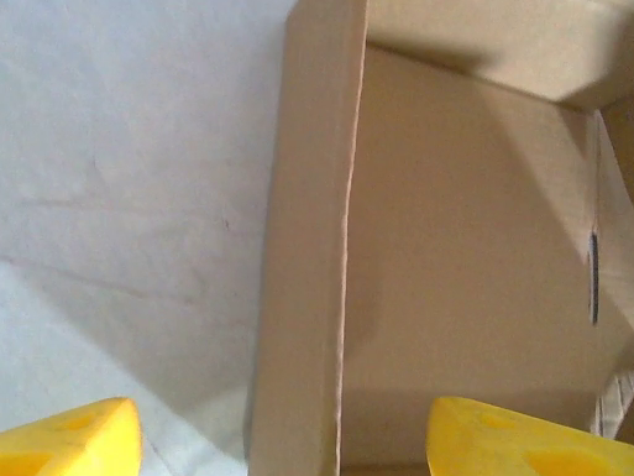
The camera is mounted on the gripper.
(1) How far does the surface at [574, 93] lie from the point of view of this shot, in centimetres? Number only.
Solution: 21
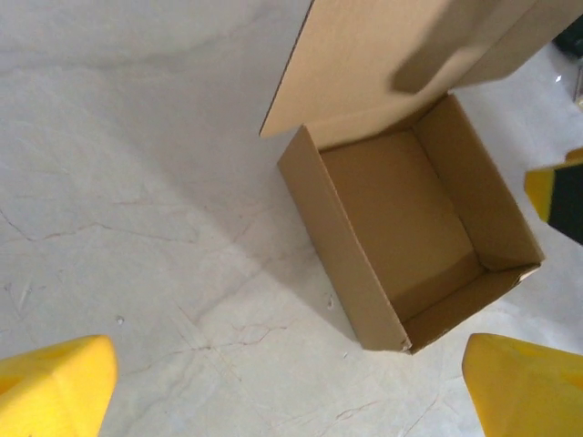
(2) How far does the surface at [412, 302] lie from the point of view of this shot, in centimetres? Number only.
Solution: 28
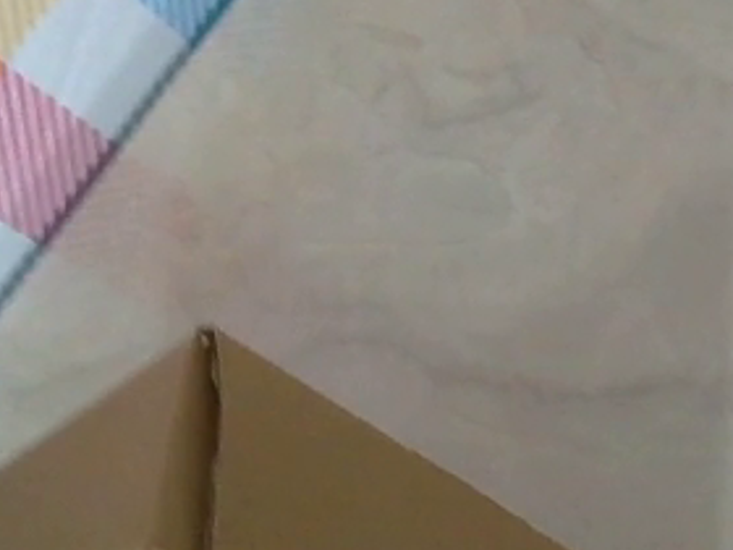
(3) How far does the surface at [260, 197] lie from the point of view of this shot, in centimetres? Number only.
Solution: 52
